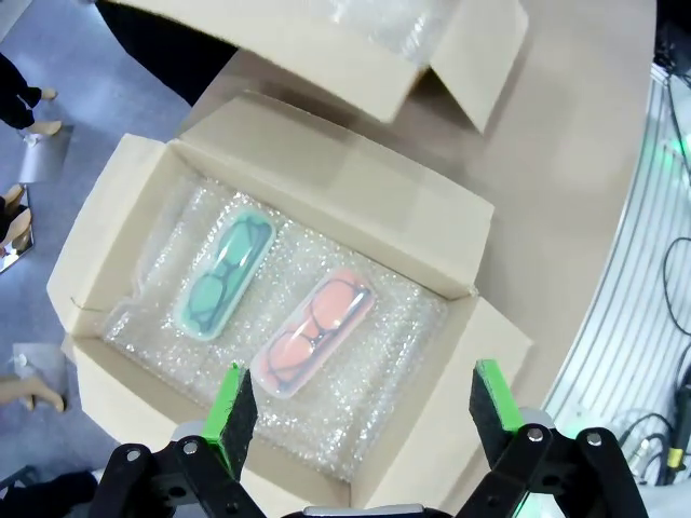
[request] Depth estimate for the point at (321, 264), please.
[reply] roughly 45.4 cm
[request] Please determine whether the point at (560, 174) is closer to the camera than the point at (109, 408). (Y/N)
[reply] N
[request] How far does the point at (221, 113) lie from the point of view of this shot?
[reply] roughly 41.6 cm
